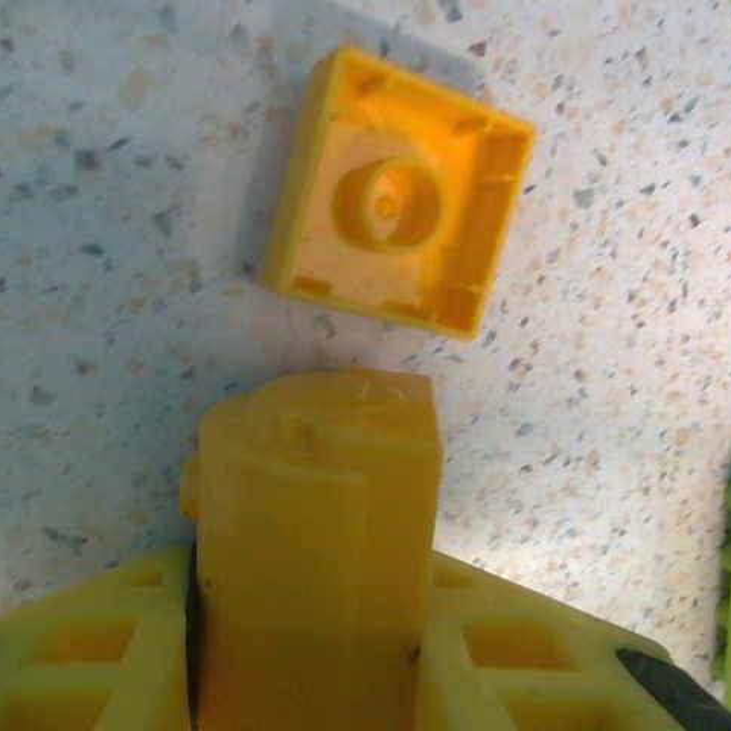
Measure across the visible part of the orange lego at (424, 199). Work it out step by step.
Physical span ≈ 3.2 cm
Edges: (289, 162), (508, 222)
Span in the image = √((508 − 289)² + (222 − 162)²) = 227 px
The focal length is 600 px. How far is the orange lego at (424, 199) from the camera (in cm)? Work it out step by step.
Depth = focal length × physical span ÷ span in the image = 600 × 3.2 ÷ 227 = 8.5 cm
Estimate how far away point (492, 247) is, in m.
0.09
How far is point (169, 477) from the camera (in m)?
0.09
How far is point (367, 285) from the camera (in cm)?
8.9
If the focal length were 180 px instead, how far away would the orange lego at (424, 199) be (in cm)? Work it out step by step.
Depth = focal length × physical span ÷ span in the image = 180 × 3.2 ÷ 227 = 2.5 cm
